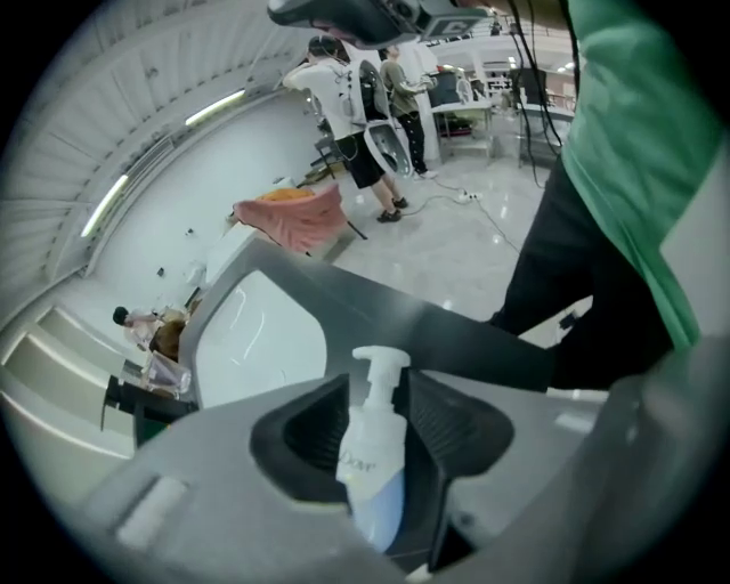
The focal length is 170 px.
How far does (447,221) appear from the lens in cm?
133.4

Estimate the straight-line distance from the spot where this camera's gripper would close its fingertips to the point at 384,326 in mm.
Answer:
86

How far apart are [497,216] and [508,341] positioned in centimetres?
155.7

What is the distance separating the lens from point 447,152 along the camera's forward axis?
234.6cm

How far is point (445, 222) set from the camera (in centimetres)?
133.5

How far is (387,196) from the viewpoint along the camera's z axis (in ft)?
4.480

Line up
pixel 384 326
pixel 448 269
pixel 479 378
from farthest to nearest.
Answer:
pixel 448 269, pixel 384 326, pixel 479 378

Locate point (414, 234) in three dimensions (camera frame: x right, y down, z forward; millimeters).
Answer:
(352, -455, 1368)

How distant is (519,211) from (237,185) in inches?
198.59

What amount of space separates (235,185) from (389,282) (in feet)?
14.358

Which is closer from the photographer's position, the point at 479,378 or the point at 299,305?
the point at 479,378

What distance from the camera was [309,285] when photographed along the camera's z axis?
0.913 ft

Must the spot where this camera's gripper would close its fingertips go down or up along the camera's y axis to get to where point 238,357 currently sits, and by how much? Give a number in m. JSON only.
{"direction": "down", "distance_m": 0.076}

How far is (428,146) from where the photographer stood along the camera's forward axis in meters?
2.048

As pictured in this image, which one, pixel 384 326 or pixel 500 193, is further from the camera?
pixel 500 193

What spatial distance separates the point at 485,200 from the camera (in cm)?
136.4

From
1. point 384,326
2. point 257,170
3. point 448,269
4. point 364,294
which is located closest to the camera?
point 384,326

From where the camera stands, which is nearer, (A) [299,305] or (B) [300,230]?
(A) [299,305]

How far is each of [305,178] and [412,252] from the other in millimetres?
4750

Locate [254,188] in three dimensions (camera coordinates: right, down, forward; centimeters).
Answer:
(-282.6, -244.0, 336.0)

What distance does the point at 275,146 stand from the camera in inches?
130.18

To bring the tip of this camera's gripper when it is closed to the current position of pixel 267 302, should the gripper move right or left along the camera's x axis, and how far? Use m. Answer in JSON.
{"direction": "left", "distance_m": 0.210}

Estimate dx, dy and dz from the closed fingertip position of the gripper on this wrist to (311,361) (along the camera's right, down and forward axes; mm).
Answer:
(-86, 40, 100)

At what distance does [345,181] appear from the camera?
287.6cm

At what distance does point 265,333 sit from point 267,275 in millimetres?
142

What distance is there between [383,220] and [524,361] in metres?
1.623

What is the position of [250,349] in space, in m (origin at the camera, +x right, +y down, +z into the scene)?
(-0.220, 0.109, 0.267)
